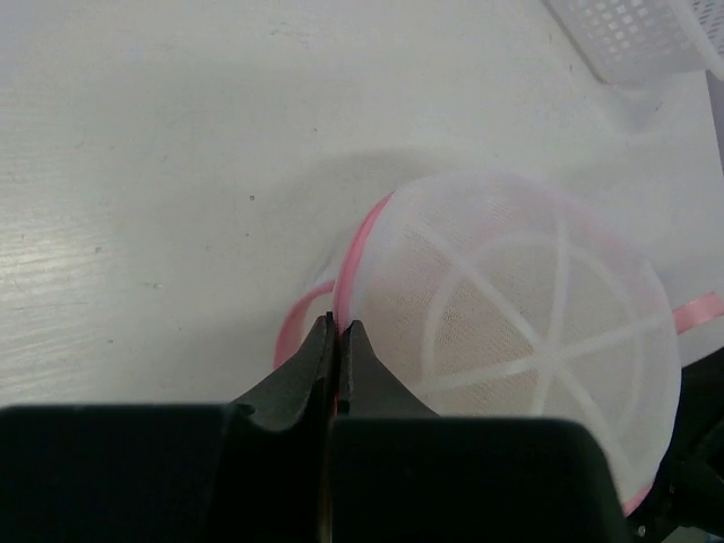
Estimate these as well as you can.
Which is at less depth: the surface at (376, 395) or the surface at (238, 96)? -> the surface at (376, 395)
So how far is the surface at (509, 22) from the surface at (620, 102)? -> 16.3cm
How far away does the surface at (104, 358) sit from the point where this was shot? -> 22.8cm
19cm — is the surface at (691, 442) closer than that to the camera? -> no
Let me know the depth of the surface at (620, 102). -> 45.9cm
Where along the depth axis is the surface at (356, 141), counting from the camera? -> 30.7cm
